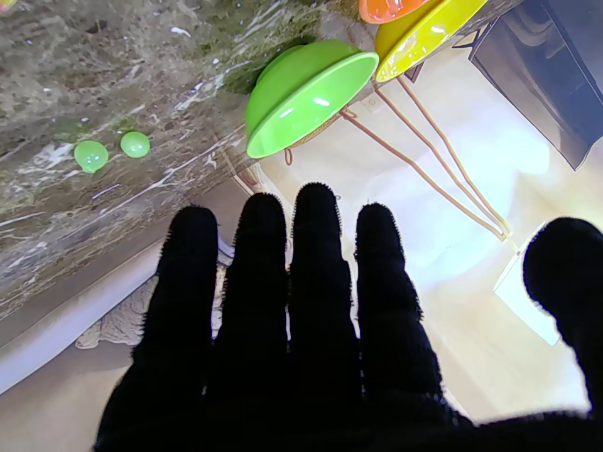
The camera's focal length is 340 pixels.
pixel (17,32) camera distance - 13.5 cm
pixel (299,130) camera depth - 38.5 cm
pixel (118,192) range from camera - 35.3 cm
3D distance between pixel (59,155) and pixel (477,142) - 87.5 cm
viewer distance to pixel (52,134) - 20.6 cm
pixel (59,155) depth estimate - 23.0 cm
pixel (86,280) distance from lens - 50.0 cm
